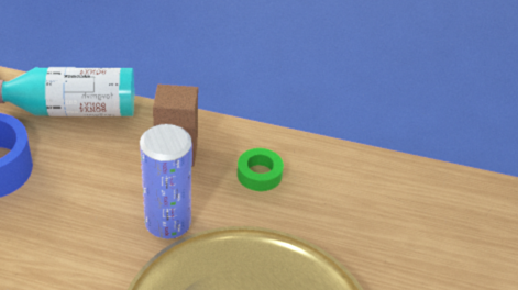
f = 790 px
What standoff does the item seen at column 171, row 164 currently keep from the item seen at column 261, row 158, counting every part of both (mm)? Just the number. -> 80
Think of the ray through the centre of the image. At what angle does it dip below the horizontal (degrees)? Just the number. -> 44
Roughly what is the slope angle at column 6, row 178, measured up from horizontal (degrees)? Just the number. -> 90
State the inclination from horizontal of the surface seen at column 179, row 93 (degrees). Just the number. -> 0
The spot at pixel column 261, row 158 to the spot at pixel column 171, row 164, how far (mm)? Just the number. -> 195
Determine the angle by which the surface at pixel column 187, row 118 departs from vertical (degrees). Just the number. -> 0
